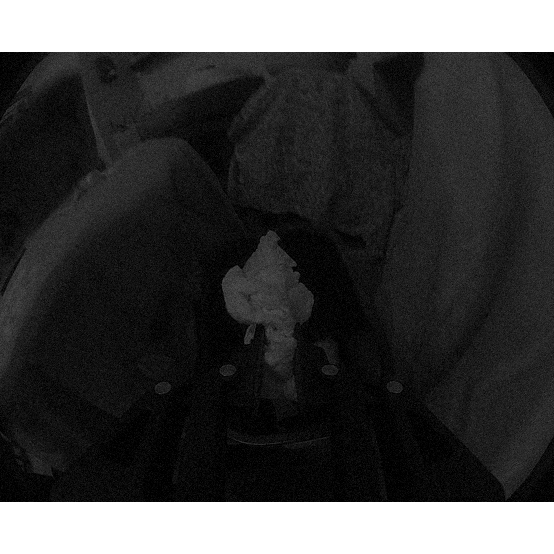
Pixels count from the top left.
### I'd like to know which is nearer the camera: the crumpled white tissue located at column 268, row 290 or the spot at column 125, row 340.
the crumpled white tissue located at column 268, row 290

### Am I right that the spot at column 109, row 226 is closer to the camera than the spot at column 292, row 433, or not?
yes

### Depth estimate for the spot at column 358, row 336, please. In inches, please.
10.1 inches

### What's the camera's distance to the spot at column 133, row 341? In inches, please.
5.8 inches

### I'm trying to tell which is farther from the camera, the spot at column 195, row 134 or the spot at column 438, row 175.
the spot at column 195, row 134

